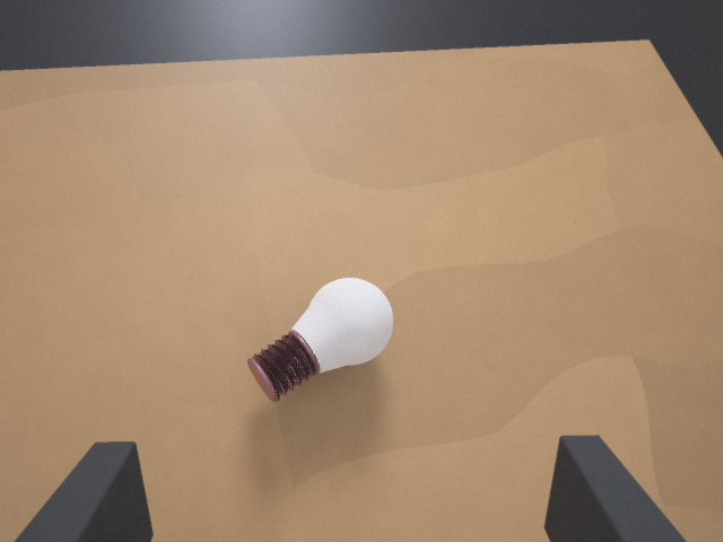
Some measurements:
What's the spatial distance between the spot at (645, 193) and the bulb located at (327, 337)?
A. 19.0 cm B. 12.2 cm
A. 19.0 cm
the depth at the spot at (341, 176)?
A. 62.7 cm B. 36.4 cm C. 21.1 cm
C. 21.1 cm
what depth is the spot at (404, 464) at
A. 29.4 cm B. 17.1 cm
B. 17.1 cm
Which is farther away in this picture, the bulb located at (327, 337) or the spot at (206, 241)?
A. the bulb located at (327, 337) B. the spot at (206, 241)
B. the spot at (206, 241)
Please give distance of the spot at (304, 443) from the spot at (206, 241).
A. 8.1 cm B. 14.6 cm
A. 8.1 cm
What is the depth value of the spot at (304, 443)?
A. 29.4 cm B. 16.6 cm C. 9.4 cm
B. 16.6 cm
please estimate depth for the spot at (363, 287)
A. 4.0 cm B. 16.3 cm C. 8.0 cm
B. 16.3 cm
